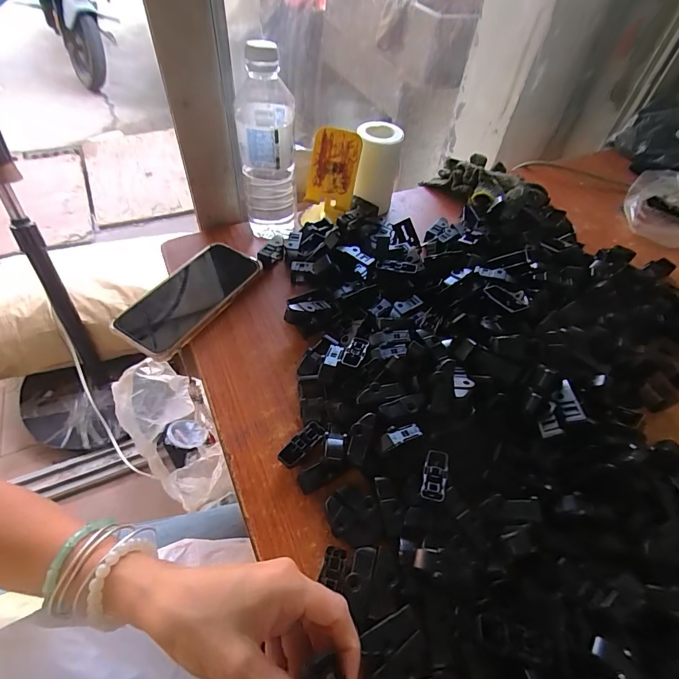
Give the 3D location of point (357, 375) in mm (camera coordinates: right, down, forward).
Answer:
(17, 33, 365)

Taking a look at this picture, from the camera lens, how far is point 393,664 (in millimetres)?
250

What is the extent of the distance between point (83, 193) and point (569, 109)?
1714mm

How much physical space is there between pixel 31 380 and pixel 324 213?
0.888 meters

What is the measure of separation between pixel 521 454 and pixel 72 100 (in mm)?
2868

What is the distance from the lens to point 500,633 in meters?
0.249

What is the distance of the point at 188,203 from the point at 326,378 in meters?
1.493

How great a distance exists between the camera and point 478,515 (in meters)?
0.309

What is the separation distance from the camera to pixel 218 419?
0.361 metres

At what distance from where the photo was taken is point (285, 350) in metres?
0.425

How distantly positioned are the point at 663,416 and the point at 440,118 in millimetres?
1310

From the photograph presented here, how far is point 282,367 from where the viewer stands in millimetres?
410

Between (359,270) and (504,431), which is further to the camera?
(359,270)

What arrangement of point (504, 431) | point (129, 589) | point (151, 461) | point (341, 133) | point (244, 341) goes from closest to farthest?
point (129, 589) < point (504, 431) < point (244, 341) < point (341, 133) < point (151, 461)

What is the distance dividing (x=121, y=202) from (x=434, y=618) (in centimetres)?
172.6

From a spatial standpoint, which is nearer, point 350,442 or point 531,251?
point 350,442

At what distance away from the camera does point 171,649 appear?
209 mm

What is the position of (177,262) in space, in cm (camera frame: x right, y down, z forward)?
(-19.9, -9.4, 47.9)

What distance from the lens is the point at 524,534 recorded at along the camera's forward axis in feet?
0.953

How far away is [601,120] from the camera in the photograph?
924 millimetres

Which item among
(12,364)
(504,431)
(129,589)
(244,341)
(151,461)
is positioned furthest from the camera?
(12,364)

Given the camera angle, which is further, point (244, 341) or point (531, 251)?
point (531, 251)

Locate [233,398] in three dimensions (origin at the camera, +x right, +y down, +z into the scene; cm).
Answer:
(-10.5, 5.8, 38.4)
